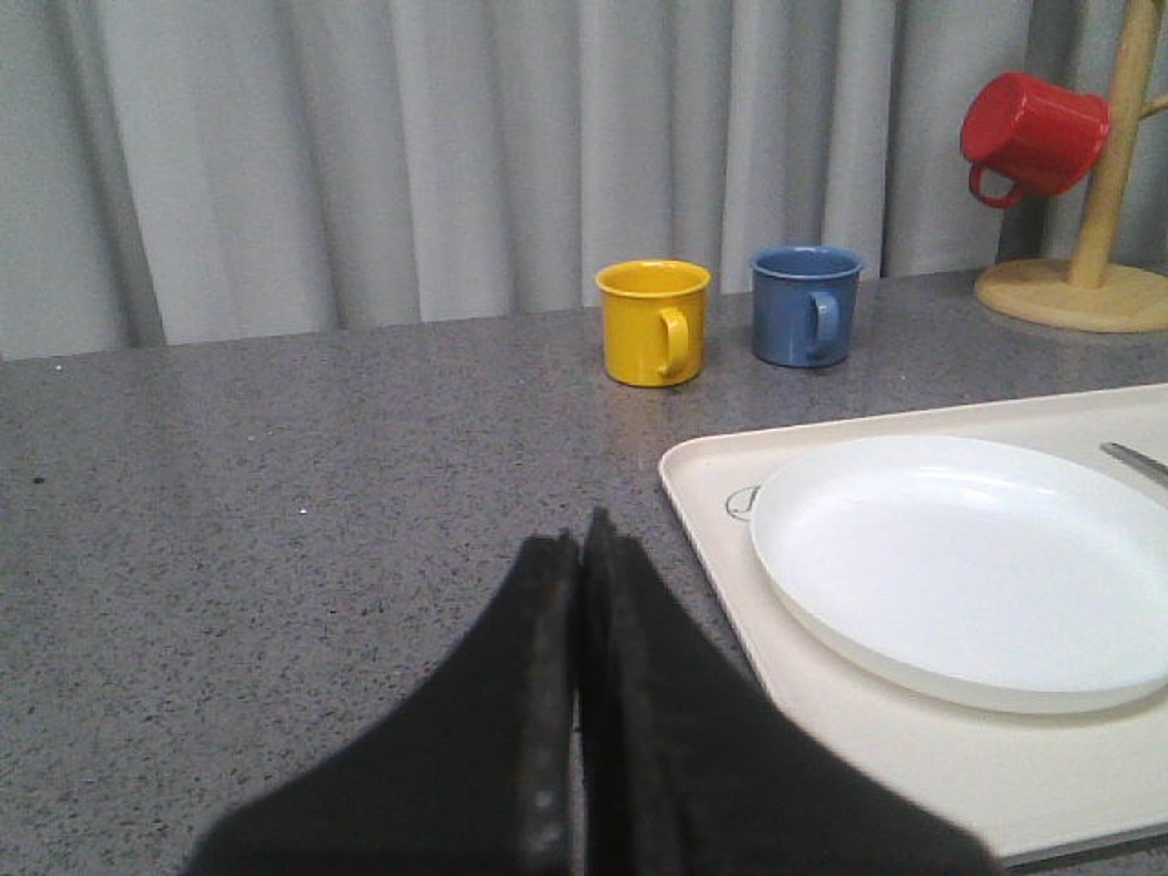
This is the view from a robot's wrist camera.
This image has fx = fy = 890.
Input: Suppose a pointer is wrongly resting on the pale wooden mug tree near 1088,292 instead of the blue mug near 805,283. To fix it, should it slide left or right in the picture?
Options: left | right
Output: left
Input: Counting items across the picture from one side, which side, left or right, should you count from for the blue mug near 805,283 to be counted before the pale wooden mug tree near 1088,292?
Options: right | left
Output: left
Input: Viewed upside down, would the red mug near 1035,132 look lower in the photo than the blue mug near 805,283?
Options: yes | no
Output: yes
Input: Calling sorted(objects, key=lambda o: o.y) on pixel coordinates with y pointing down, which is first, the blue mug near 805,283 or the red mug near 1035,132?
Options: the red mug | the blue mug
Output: the red mug
